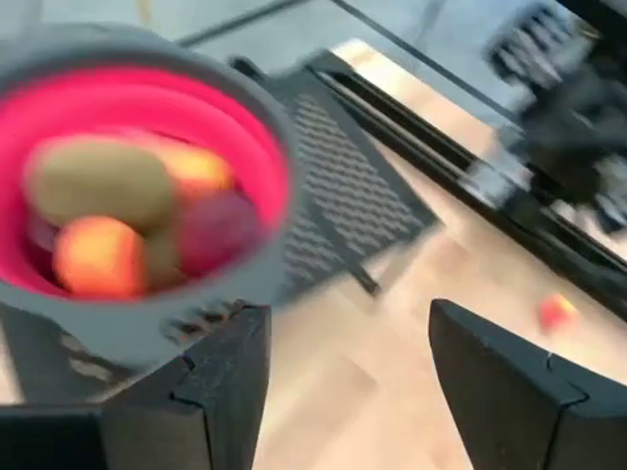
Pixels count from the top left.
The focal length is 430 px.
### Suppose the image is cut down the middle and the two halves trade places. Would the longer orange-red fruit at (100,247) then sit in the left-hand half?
No

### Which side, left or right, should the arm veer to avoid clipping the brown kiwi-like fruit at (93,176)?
Right

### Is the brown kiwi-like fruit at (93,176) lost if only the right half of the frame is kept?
Yes

